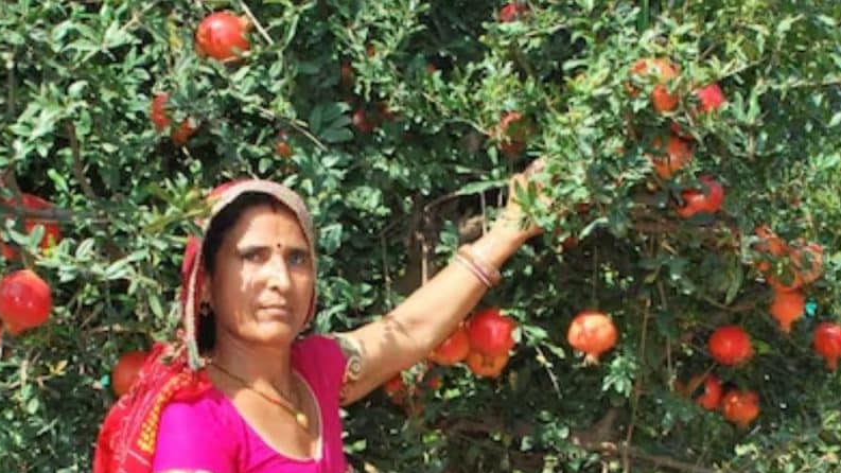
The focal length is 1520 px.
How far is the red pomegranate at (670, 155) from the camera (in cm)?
373.0
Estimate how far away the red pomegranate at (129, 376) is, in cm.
359.0
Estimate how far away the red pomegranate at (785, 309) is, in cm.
409.0
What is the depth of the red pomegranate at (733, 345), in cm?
418.8
